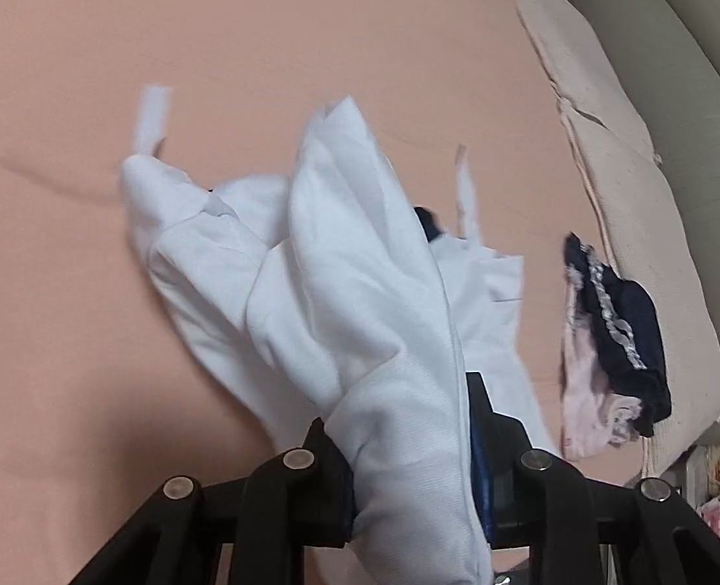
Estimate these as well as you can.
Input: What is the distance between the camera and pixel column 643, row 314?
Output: ~39.7 cm
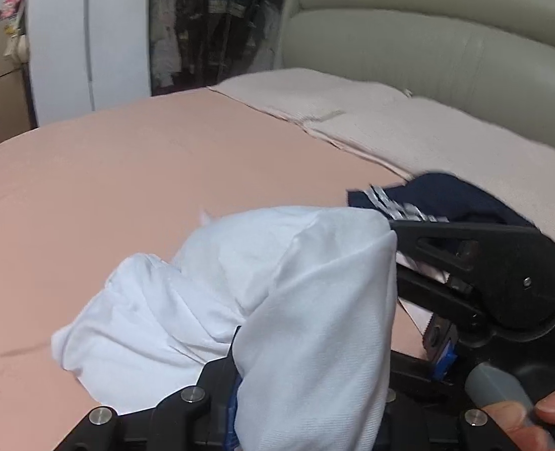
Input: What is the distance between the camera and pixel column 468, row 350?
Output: ~11.0 cm
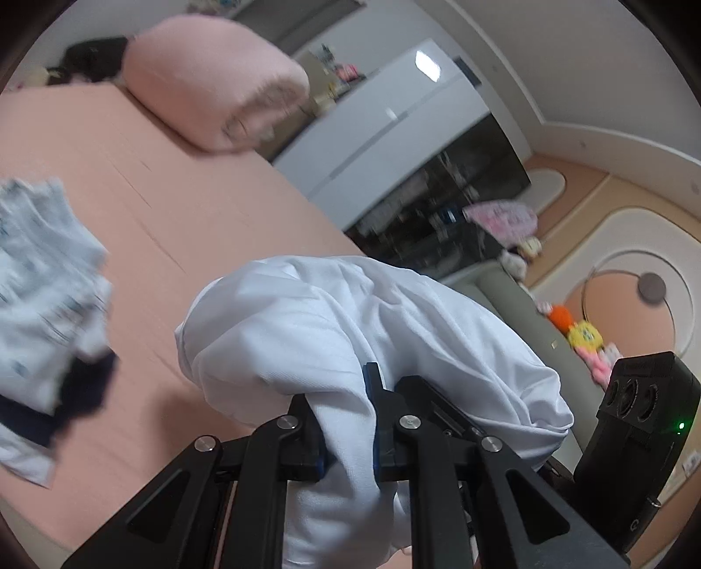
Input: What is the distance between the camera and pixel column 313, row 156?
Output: ~199.0 cm
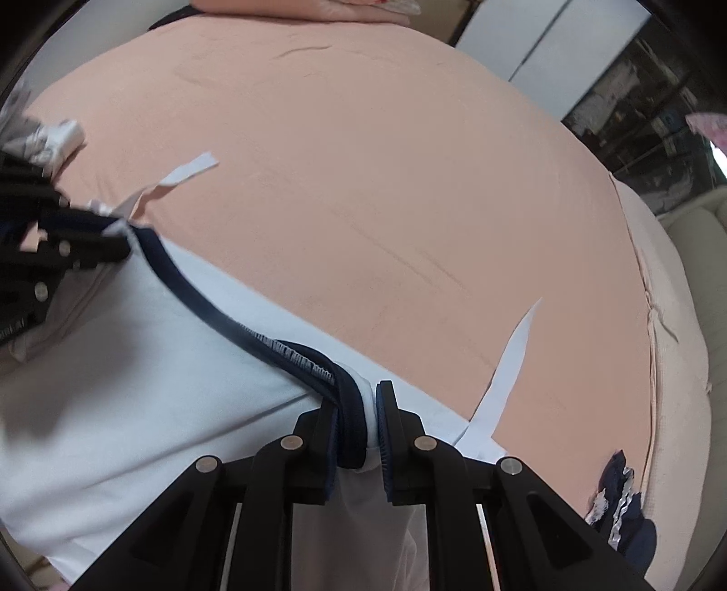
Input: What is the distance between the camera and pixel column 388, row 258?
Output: ~18.2 cm
